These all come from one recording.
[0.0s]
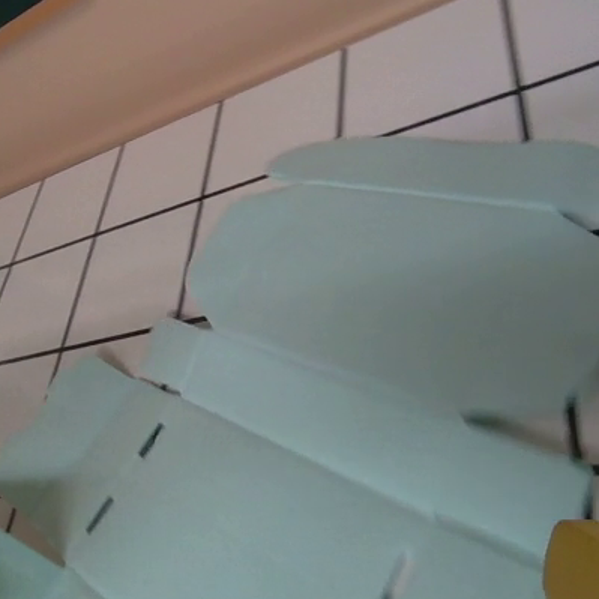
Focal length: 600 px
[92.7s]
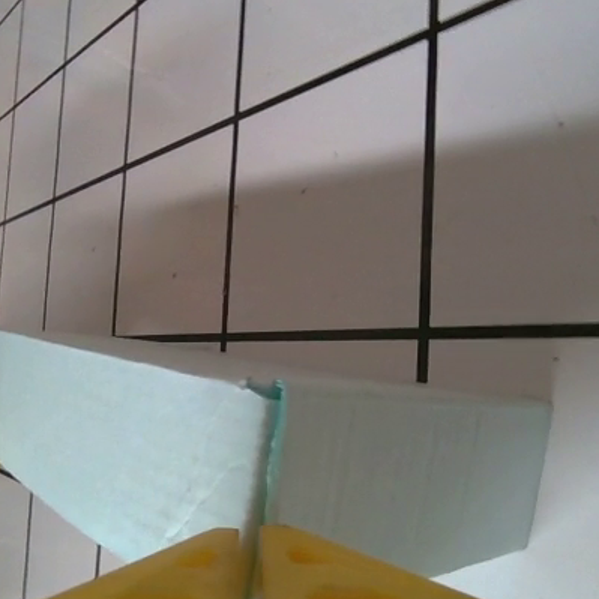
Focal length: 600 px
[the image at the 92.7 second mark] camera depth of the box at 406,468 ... 11.3 centimeters
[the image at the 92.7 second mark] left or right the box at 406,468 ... right
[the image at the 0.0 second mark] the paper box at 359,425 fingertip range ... 17.5 centimeters
